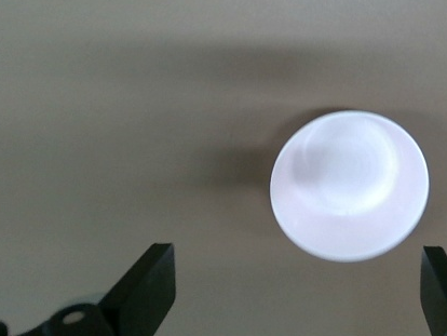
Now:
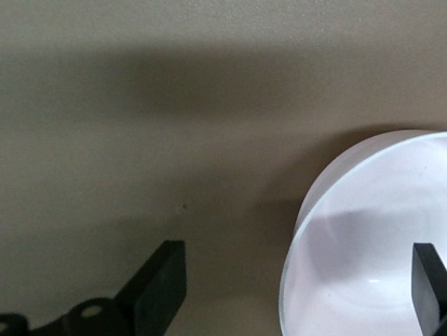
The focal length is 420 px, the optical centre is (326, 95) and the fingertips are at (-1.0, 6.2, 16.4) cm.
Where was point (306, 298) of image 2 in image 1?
[286, 190]
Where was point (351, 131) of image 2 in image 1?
[324, 106]
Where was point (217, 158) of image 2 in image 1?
[251, 111]
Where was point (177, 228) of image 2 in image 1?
[227, 146]
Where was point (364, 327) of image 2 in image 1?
[315, 216]
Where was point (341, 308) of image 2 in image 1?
[305, 203]
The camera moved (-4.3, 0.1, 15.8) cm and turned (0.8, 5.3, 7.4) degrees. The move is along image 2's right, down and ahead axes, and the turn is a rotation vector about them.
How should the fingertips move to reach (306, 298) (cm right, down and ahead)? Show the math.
Same point in image 1: (286, 190)
Lens distortion: small
With the camera's turn undone = (286, 190) rotated by (-0.8, -5.3, -7.4) degrees = (259, 204)
Parallax in y = 204 - 298 = -94 px
Pixels from centre = 204 - 95 = 109 px
Depth = (focal length * move down - pixels from centre * move ahead) / parallax = (420 * 0.1 - 109 * 15.8) / (-94) = (42 - 1722.2) / (-94) = -1680.2 / (-94) = 17.9 cm
Right of the camera = (x - centre x) * depth / focal length = (306 - 326) * 17.9 / 420 = -0.9 cm
Down from the camera = (y - centre y) * depth / focal length = (298 - 95) * 17.9 / 420 = 8.7 cm
Offset = (right, down, depth) - fingertips = (-0.9, 8.7, 17.9) - (-1.0, 6.2, 16.4) = (0.1, 2.5, 1.5) cm
Between the fingers? no
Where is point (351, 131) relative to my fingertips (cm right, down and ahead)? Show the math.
Same point in image 1: (324, 106)
Lens distortion: small
With the camera's turn undone = (324, 106) rotated by (-0.8, -5.3, -7.4) degrees = (287, 115)
Parallax in x = 287 - 351 = -64 px
Pixels from centre = 287 - 326 = -39 px
Depth = (focal length * move right - pixels from centre * move ahead) / parallax = (420 * (-4.3) - (-39) * 15.8) / (-64) = (-1806 - (-616.2)) / (-64) = -1189.8 / (-64) = 18.6 cm
Right of the camera = (x - centre x) * depth / focal length = (351 - 326) * 18.6 / 420 = 1.1 cm
Down from the camera = (y - centre y) * depth / focal length = (131 - 95) * 18.6 / 420 = 1.6 cm
Offset = (right, down, depth) - fingertips = (1.1, 1.6, 18.6) - (-1.0, 6.2, 16.4) = (2.1, -4.6, 2.2) cm
Between the fingers? no
